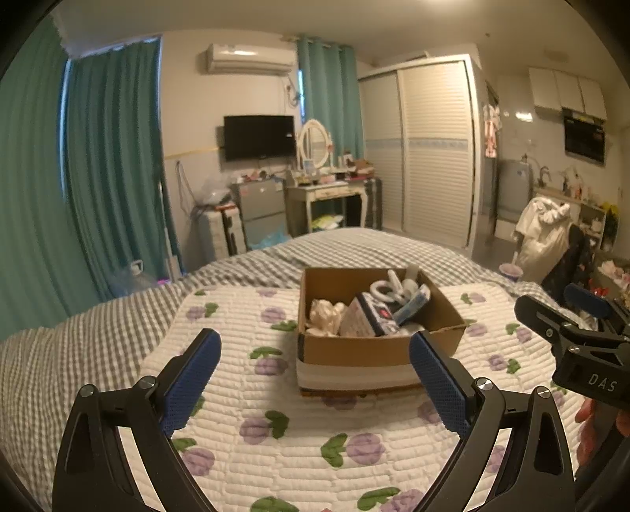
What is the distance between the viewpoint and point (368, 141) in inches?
103.89

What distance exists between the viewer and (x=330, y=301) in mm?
423

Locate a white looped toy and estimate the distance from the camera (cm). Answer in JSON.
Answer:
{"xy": [388, 290], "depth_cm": 38.6}

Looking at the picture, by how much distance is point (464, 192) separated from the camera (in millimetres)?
1899

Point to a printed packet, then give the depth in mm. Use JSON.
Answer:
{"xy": [370, 317], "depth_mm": 315}

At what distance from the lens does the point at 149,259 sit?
1.80 m

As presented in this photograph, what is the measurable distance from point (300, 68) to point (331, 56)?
477 mm

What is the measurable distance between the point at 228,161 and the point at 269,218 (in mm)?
664

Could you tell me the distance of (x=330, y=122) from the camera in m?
2.36

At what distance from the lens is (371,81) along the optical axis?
2227 mm

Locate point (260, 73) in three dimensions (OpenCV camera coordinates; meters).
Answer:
(-0.513, -1.877, 1.803)

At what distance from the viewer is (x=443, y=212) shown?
215.7cm

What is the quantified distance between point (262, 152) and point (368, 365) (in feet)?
7.24

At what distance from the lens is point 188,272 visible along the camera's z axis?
201.1cm

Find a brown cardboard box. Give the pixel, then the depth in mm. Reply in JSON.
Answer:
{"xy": [370, 349], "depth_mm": 249}

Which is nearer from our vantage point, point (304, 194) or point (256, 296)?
point (256, 296)

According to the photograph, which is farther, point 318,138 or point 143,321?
point 318,138

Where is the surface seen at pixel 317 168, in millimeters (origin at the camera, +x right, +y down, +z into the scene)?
(50, -1005, 2394)

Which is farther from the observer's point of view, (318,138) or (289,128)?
(318,138)

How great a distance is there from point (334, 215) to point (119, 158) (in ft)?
7.23

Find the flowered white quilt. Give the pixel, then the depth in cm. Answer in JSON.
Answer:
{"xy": [276, 425], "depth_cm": 25.8}
